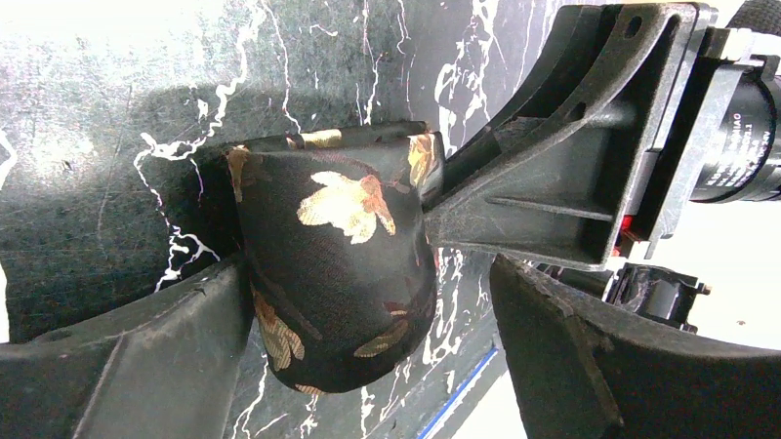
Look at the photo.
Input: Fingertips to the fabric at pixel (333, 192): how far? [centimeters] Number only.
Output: 4.8
